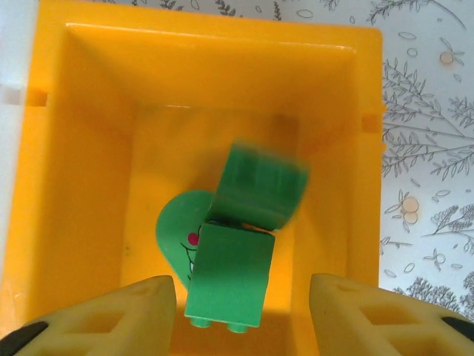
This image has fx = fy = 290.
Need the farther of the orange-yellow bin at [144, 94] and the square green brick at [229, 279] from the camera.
orange-yellow bin
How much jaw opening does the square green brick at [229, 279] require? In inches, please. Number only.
1.2
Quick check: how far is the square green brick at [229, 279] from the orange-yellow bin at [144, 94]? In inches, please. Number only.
4.1
